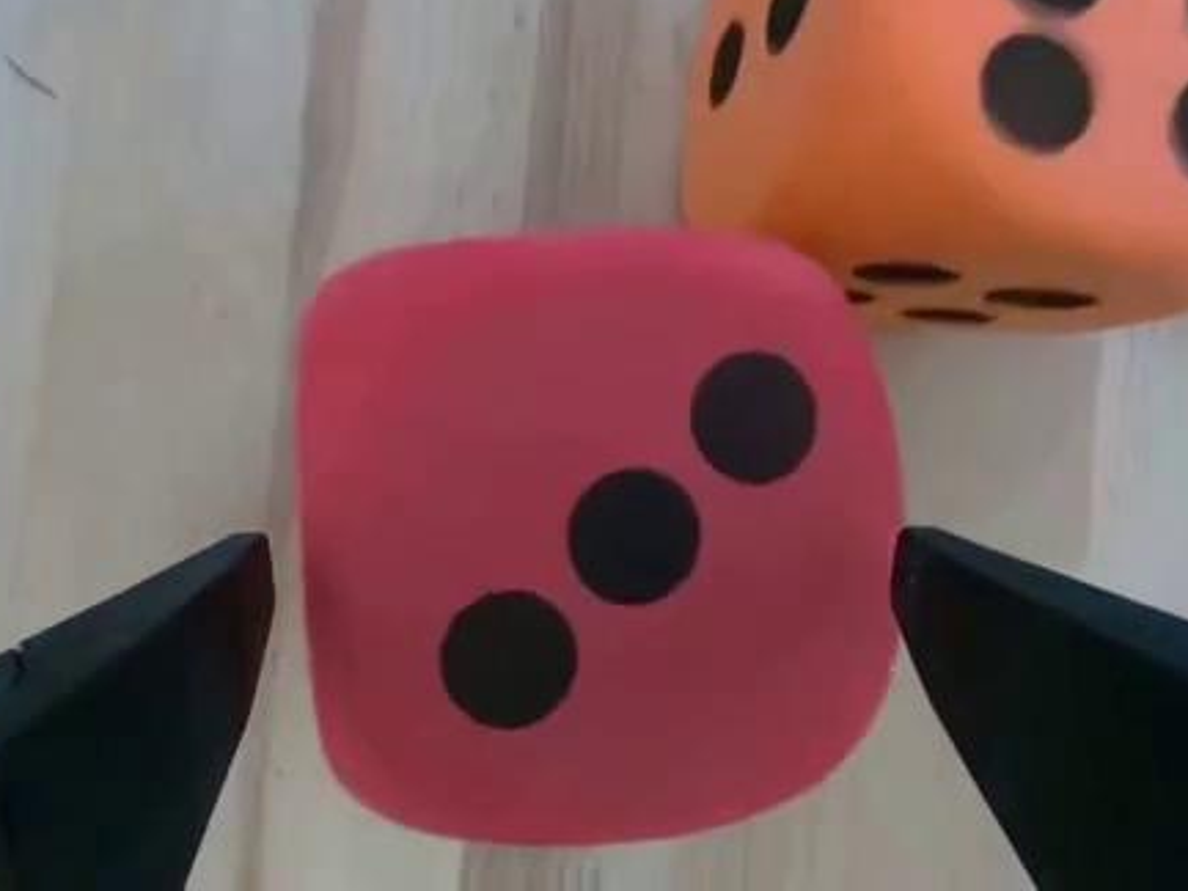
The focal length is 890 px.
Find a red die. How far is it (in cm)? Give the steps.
Position in the image: (595, 521)
Edge pixels: (587, 235), (618, 839)
Apparent span = √((618 - 587)² + (839 - 235)²) = 605 px
Actual span ≈ 8.1 cm
Depth = focal length × actual span / apparent span = 890 × 8.1 / 605 = 11.9 cm
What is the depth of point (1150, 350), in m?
0.22
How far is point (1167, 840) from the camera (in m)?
0.07
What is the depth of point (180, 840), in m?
0.08
